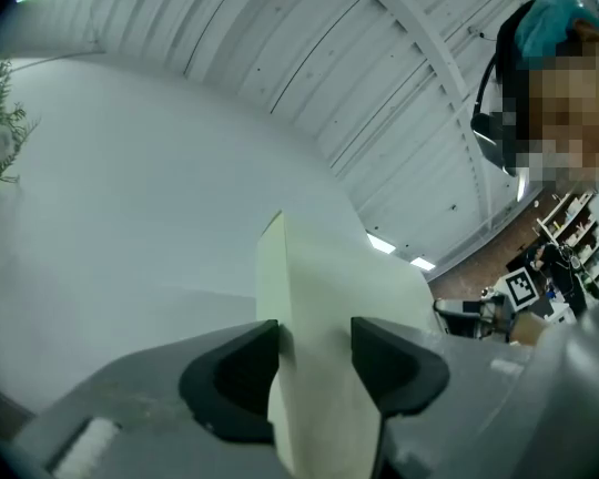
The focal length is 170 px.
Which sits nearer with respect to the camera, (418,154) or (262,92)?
(262,92)

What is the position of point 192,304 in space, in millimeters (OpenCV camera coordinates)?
(-130, 78, 178)

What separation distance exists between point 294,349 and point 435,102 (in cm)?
213.3

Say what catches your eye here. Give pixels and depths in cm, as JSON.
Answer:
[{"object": "board", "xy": [318, 278], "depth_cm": 13.0}]

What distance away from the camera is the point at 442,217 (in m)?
2.436

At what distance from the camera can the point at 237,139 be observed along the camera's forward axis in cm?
52.1

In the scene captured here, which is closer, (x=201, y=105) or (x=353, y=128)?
(x=201, y=105)

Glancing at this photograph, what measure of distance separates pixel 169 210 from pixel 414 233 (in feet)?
11.090

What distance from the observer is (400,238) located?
277.2 centimetres

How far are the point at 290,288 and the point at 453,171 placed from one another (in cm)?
280.9

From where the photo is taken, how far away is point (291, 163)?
638 mm

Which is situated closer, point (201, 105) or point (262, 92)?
point (201, 105)

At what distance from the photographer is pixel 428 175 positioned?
5.653 feet

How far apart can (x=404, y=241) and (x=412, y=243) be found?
0.995 ft

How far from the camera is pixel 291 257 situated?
12.8 centimetres

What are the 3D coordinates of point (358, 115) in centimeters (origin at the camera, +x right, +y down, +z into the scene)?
(50.1, -107.8, 119.0)

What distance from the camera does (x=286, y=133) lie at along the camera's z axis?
3.048 ft

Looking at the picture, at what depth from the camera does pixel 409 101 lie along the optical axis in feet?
3.476
